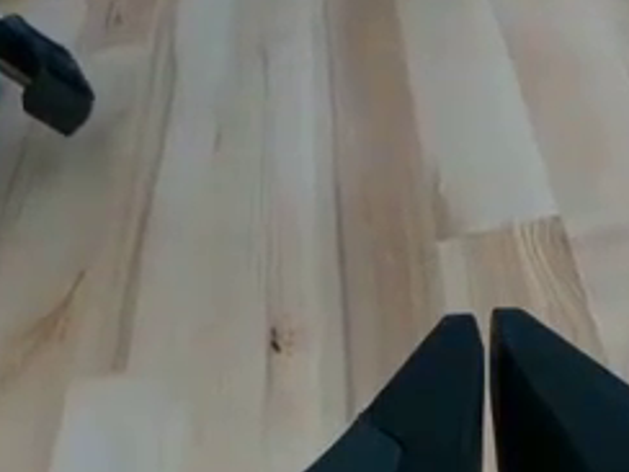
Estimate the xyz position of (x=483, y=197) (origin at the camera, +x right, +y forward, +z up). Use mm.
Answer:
(61, 298, 14)

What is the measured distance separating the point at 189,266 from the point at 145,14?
20.2 cm

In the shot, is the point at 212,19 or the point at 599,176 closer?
the point at 599,176

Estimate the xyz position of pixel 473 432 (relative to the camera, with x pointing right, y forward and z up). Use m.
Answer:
(0.014, 0.072, -0.017)

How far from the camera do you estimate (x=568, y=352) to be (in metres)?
0.090

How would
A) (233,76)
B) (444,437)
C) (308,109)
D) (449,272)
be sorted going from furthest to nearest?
(233,76)
(308,109)
(449,272)
(444,437)

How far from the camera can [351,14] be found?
1.333ft

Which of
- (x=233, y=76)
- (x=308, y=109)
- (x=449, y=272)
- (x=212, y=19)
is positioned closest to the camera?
(x=449, y=272)

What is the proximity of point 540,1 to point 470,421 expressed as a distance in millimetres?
336

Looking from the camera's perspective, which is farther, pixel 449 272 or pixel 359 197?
pixel 359 197

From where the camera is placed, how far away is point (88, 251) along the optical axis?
0.339m

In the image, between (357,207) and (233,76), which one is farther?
(233,76)

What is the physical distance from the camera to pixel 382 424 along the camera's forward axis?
0.074 meters

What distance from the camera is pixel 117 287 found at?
0.321 m

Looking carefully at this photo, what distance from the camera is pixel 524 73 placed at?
33.8 cm

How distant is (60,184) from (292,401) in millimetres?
169

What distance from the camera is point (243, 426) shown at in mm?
262

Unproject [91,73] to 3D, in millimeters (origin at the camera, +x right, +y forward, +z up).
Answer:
(-112, 437, 83)

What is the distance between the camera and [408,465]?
0.066 meters

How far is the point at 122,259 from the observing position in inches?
13.05

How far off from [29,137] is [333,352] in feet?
0.700

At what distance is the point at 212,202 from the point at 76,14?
208 mm

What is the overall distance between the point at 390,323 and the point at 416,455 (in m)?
0.206
